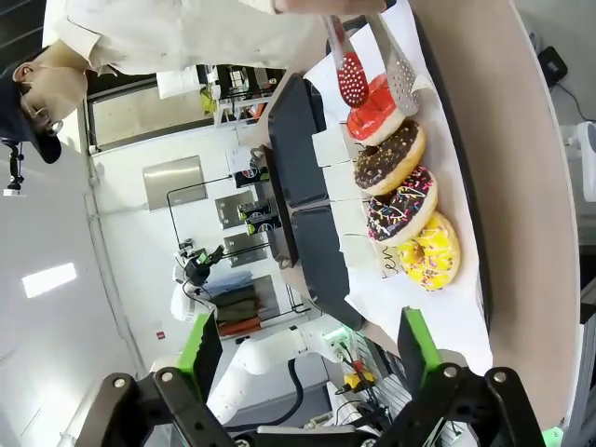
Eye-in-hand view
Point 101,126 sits 4.05 meters from the camera.
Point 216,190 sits 4.58 meters from the camera.
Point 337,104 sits 0.47 meters from the camera.
